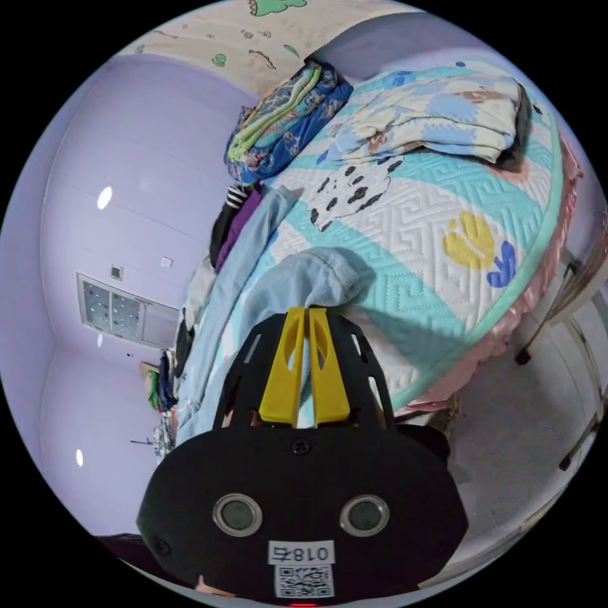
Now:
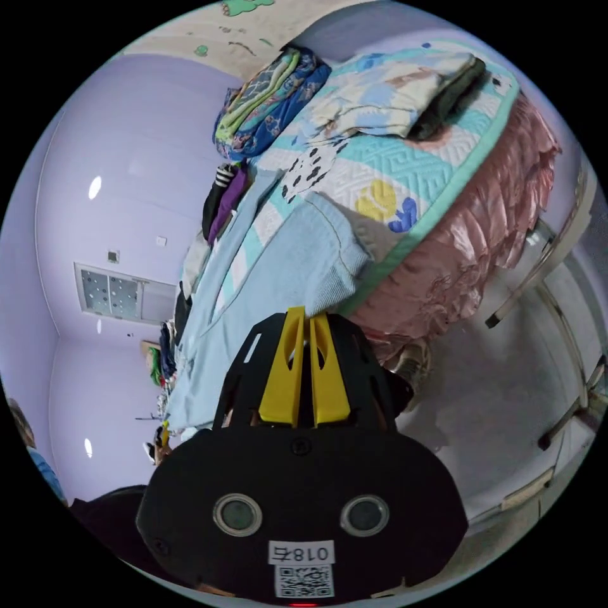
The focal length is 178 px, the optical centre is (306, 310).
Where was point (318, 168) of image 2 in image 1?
[365, 189]
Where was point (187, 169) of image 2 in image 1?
[197, 190]
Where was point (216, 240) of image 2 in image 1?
[224, 267]
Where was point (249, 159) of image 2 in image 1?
[263, 181]
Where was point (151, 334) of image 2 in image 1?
[151, 357]
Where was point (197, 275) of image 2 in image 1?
[201, 305]
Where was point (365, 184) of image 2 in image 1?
[450, 215]
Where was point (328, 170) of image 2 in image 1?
[383, 192]
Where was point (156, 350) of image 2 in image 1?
[155, 373]
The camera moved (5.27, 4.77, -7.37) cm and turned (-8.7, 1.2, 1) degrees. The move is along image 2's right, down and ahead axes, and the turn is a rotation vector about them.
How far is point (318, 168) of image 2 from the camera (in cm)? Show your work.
In image 1: (365, 189)
Lens distortion: too large to triangulate
Estimated depth: about 25.6 cm
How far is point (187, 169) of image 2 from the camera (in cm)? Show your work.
In image 1: (197, 190)
Lens distortion: too large to triangulate
Estimated depth: about 95.2 cm
